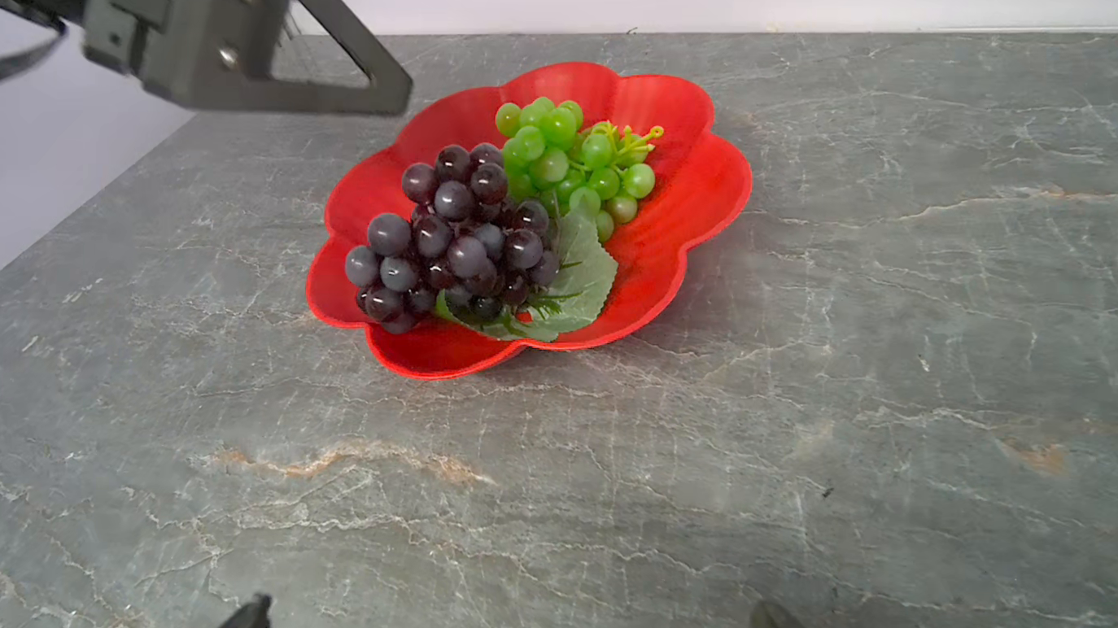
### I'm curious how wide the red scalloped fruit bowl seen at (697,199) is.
24.4 cm.

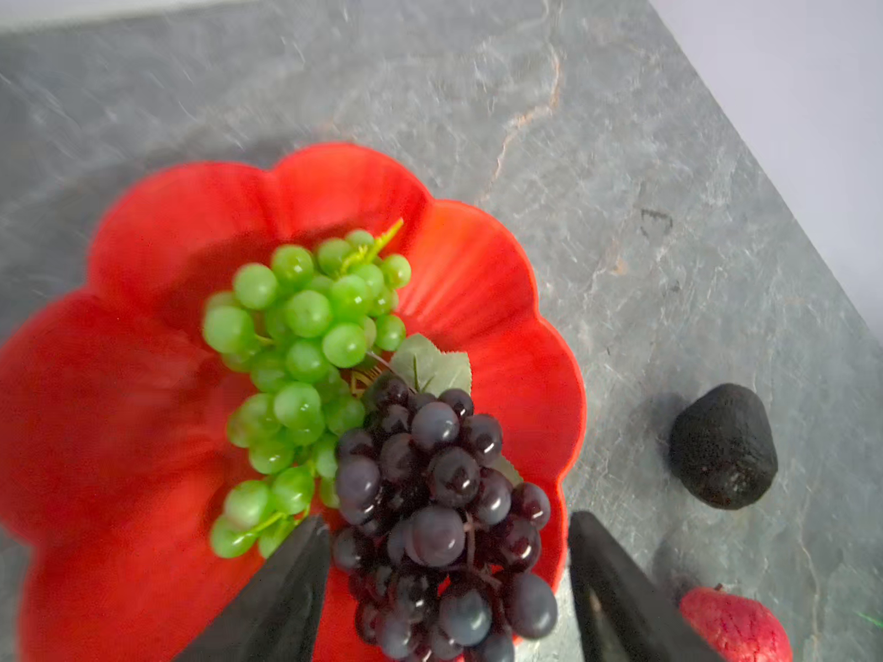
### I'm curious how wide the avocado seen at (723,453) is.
7.3 cm.

